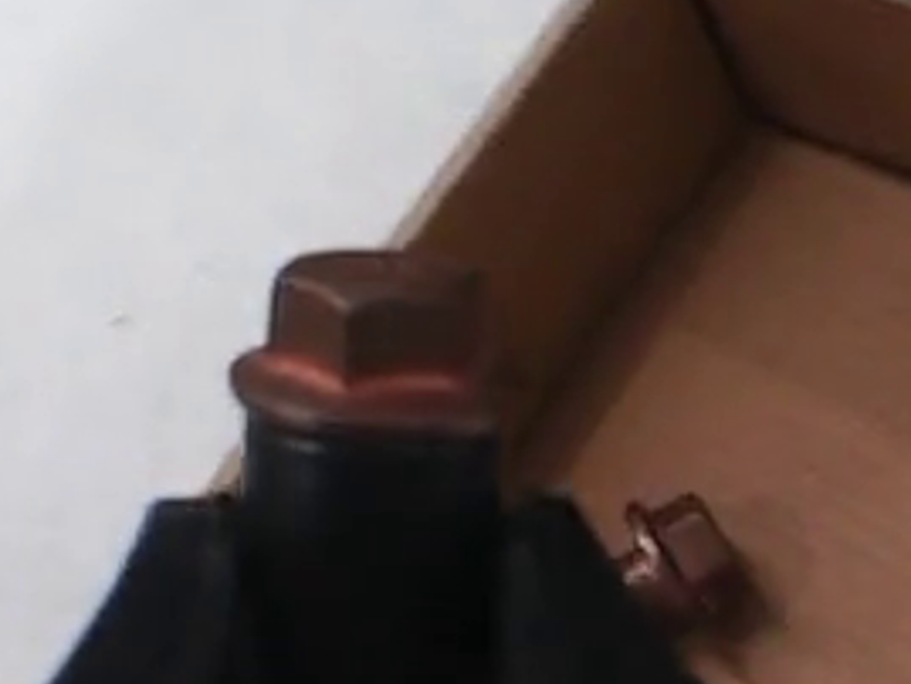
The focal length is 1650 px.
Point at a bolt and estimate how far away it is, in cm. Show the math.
Location: (682, 570)
Endpoints: (666, 501), (695, 627)
Size in the image = √((695 − 666)² + (627 − 501)²) = 129 px
True size ≈ 1.7 cm
Distance = focal length × true size ÷ size in the image = 1650 × 1.7 ÷ 129 = 21.7 cm
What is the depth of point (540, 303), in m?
0.238
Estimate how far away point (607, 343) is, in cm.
25.2
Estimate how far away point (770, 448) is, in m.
0.236
